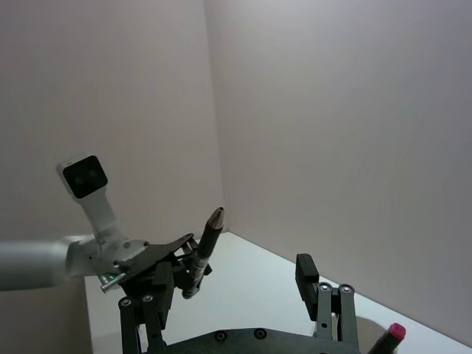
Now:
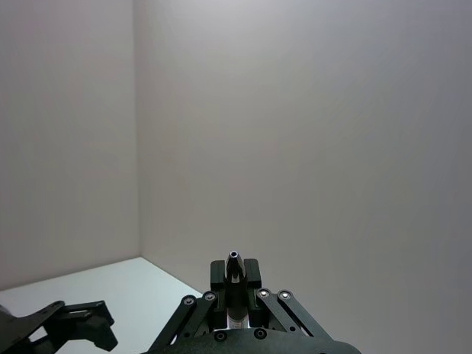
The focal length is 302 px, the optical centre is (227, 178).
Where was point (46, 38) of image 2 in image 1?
[138, 48]
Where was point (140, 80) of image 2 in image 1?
[215, 72]
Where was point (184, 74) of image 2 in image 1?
[254, 60]
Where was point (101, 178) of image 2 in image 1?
[189, 163]
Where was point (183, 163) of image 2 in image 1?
[259, 142]
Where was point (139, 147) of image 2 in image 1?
[219, 133]
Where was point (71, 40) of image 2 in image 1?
[156, 46]
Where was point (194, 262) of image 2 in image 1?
[276, 230]
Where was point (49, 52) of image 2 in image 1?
[141, 59]
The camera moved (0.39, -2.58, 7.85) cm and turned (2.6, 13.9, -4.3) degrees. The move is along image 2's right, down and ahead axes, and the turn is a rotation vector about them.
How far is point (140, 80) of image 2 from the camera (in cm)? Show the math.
In image 1: (215, 72)
Lens distortion: small
Corrected for the turn = (215, 72) rotated by (-2.6, -13.9, 4.3) degrees = (148, 80)
Shift in x = 148 - 140 = 8 px, too small to triangulate
Depth by eye ~ 89.8 cm
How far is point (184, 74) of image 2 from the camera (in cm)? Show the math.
In image 1: (254, 60)
Lens distortion: small
Corrected for the turn = (254, 60) rotated by (-2.6, -13.9, 4.3) degrees = (189, 75)
Shift in x = 189 - 184 = 5 px, too small to triangulate
Depth by eye ~ 72.5 cm
